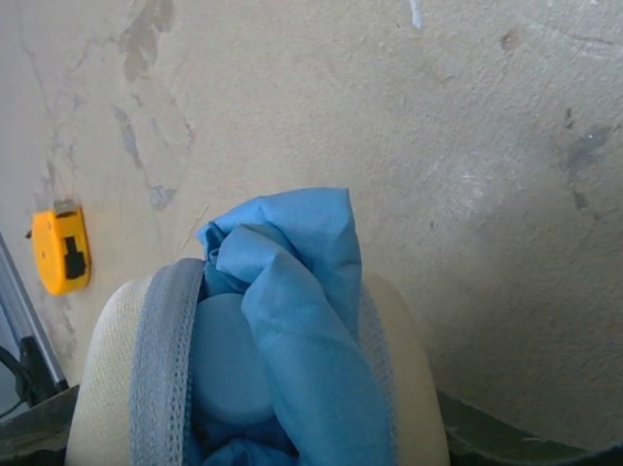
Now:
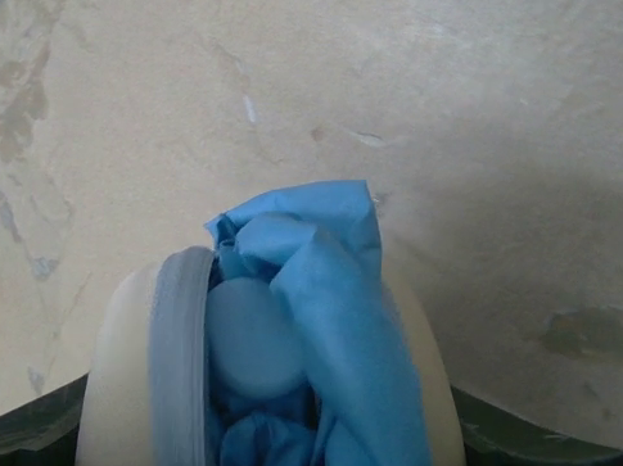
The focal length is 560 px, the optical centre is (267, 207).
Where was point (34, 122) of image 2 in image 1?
[159, 36]
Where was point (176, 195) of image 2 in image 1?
[309, 121]
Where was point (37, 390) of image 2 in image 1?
hidden
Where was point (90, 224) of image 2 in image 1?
[211, 151]
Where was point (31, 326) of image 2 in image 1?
[147, 256]
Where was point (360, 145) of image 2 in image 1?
[575, 55]
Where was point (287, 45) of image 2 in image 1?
out of view
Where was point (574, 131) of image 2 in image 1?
out of view
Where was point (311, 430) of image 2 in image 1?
on the gripper
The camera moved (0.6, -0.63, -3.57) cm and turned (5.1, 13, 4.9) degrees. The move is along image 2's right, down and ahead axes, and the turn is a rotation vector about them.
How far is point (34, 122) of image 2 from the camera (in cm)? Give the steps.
Same point in image 1: (159, 36)
Lens distortion: small
With the camera's turn undone = (159, 36) rotated by (-5.1, -13, -4.9) degrees = (10, 94)
Shift in y = 94 - 122 = -28 px
Pixels from centre = 94 - 207 = -113 px
Depth = (focal length * move down - pixels from centre * move ahead) / shift = (560 * (-0.63) - (-113) * (-3.57)) / (-28) = (-352.8 - 403.41) / (-28) = -756.21 / (-28) = 27.0 cm
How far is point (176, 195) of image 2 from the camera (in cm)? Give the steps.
Same point in image 1: (309, 121)
Lens distortion: small
With the camera's turn undone = (309, 121) rotated by (-5.1, -13, -4.9) degrees = (176, 173)
Shift in y = 173 - 195 = -22 px
Pixels from centre = 173 - 207 = -34 px
Depth = (focal length * move down - pixels from centre * move ahead) / shift = (560 * (-0.63) - (-34) * (-3.57)) / (-22) = (-352.8 - 121.38) / (-22) = -474.18 / (-22) = 21.6 cm
